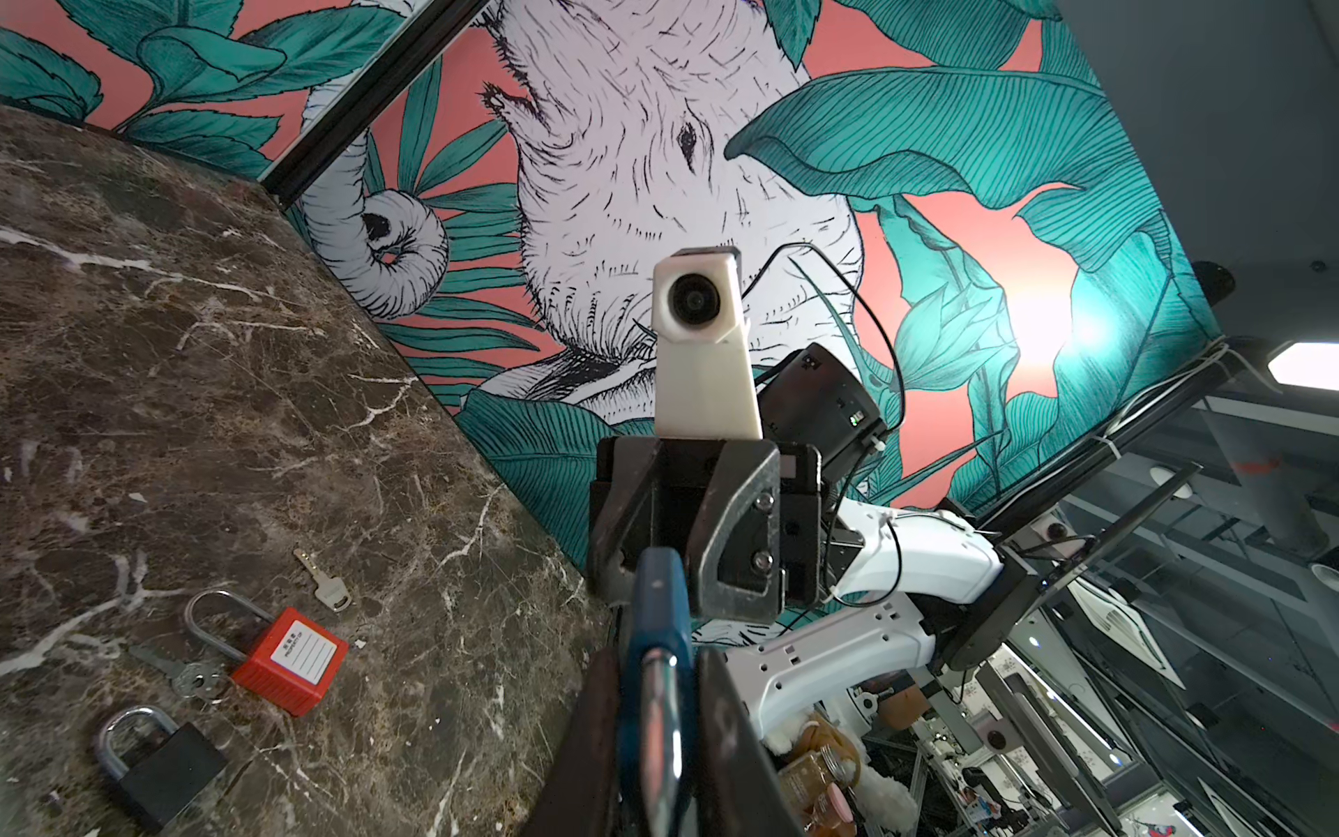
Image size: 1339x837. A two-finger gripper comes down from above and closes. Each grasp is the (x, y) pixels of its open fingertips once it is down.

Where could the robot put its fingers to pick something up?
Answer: [[241, 737], [321, 614]]

